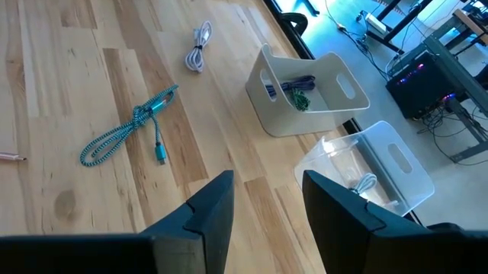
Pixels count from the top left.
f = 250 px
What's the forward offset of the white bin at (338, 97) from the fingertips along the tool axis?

39.4 centimeters

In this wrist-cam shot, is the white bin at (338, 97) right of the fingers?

yes

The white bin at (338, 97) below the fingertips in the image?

no

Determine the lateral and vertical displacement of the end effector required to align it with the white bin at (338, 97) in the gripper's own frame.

16.6 centimeters right and 4.4 centimeters down

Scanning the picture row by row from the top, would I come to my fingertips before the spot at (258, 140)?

no

